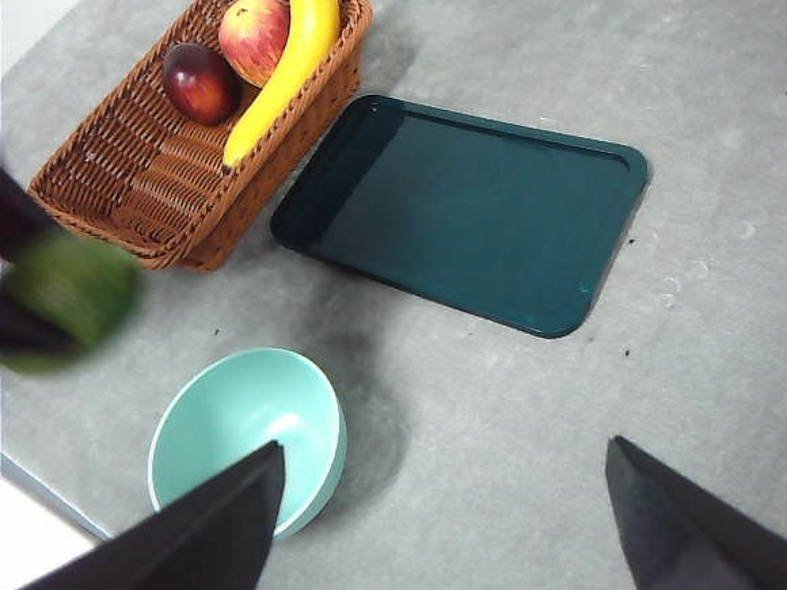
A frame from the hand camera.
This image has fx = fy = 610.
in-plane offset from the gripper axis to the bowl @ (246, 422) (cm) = left 14, then down 15
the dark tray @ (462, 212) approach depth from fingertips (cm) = 36
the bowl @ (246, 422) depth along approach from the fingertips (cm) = 26
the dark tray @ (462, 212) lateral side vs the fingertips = right
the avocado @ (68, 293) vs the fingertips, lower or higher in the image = higher
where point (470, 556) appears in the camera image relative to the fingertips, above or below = below
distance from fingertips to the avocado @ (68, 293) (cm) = 18
